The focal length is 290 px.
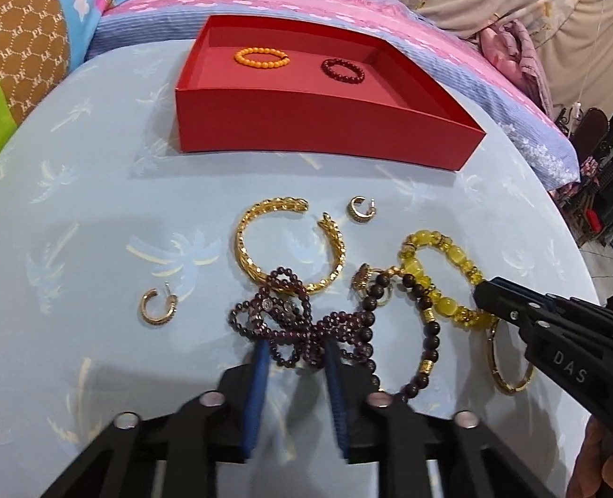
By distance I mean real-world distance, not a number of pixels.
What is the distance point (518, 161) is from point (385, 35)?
0.31m

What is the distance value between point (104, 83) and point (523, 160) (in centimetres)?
56.8

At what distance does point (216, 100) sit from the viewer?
150 millimetres

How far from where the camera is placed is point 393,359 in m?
0.14

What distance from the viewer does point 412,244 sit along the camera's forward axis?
177 millimetres

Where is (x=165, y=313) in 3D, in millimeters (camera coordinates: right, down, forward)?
(-66, 30, 122)

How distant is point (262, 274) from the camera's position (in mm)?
141

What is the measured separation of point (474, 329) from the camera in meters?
0.16

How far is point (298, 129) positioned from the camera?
18.2 centimetres

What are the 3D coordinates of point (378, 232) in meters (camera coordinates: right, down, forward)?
(0.045, -0.011, 0.178)

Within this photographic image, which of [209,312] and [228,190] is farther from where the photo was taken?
[228,190]

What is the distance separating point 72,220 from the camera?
13.3 cm

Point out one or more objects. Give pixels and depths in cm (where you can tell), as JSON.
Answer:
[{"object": "red box", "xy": [295, 124], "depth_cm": 17.8}, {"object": "gold cuff bangle", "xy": [286, 246]}, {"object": "dark red bead bracelet", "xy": [343, 69]}, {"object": "thin gold bangle", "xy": [507, 364]}, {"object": "tangled purple bead strand", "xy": [295, 326]}, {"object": "orange bead bracelet", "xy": [262, 58]}]

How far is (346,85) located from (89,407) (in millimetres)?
358

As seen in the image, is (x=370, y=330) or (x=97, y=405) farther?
(x=370, y=330)

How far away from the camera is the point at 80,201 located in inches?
5.54

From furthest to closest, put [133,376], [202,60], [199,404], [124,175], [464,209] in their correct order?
1. [202,60]
2. [464,209]
3. [124,175]
4. [133,376]
5. [199,404]

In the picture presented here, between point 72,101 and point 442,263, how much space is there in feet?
1.21
